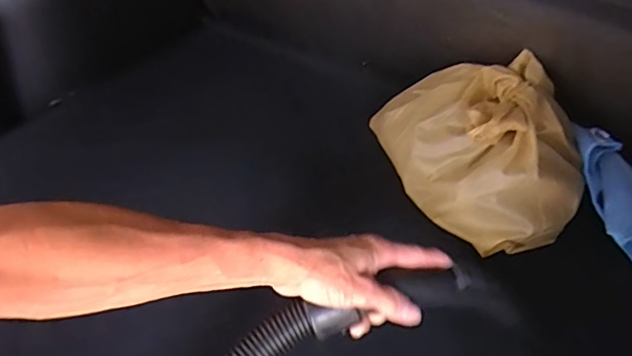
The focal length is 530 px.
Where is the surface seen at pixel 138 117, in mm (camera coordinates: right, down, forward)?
(-326, -110, 951)

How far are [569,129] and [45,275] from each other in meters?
0.616

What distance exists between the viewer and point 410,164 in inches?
26.18

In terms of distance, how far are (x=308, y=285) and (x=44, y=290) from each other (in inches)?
7.81

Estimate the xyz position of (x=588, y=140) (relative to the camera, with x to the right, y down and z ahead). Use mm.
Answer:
(342, -47, 680)

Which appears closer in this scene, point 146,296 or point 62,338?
point 146,296

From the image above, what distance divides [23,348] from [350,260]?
36.9cm

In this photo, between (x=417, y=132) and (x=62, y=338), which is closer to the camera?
(x=62, y=338)

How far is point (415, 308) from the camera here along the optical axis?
467 mm

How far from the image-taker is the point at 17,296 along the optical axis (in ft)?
1.160

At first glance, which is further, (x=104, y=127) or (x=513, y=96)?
(x=104, y=127)

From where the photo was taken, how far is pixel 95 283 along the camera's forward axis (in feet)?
1.223

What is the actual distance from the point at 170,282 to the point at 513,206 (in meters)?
0.386

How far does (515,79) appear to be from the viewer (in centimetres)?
63.9

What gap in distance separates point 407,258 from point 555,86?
0.339 meters

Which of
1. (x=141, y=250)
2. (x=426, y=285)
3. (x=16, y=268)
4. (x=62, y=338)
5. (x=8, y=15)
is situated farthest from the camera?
(x=8, y=15)

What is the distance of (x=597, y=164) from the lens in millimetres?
674

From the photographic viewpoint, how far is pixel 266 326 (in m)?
0.470

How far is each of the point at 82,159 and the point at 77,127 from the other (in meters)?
0.057

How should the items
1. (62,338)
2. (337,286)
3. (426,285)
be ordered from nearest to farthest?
(337,286), (426,285), (62,338)

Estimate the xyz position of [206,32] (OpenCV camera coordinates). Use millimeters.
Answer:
(-208, -275, 979)

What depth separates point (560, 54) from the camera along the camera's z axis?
643 mm

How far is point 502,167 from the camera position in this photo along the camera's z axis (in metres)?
0.594
